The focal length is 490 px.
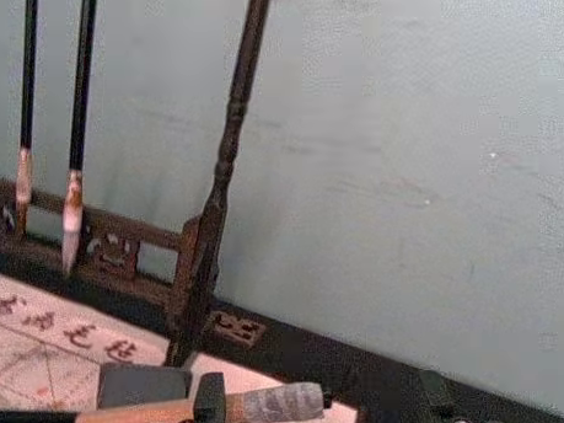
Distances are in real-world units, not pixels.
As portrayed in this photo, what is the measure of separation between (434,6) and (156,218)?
307 millimetres

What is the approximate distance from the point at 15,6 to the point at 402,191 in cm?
38.5

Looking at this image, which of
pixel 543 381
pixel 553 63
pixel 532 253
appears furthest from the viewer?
pixel 543 381

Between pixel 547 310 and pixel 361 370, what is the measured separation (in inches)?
6.53

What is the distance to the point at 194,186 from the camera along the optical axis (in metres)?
0.46

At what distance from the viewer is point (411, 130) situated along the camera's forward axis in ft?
1.28

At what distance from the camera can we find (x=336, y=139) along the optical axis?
0.41 m

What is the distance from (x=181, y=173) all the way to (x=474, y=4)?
28.1 centimetres

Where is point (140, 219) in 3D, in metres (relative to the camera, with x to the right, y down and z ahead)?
(-0.140, 0.008, 0.485)

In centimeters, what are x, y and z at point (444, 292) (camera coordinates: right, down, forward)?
(14.3, 7.1, 41.7)

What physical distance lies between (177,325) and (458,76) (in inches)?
10.88

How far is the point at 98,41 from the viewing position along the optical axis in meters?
0.44

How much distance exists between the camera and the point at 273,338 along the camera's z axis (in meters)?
0.43

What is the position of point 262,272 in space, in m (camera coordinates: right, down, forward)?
(-0.018, 0.058, 0.461)

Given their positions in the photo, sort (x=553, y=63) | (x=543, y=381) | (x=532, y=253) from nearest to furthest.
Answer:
1. (x=553, y=63)
2. (x=532, y=253)
3. (x=543, y=381)

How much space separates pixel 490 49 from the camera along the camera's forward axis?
0.36m

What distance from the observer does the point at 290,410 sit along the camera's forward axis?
7.36 inches

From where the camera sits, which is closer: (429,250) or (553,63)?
(553,63)

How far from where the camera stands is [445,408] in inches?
5.56

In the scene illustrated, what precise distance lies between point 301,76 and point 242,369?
9.49 inches

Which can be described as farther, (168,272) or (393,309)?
(168,272)

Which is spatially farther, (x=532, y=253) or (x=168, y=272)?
(x=168, y=272)

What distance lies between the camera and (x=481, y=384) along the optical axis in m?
0.43
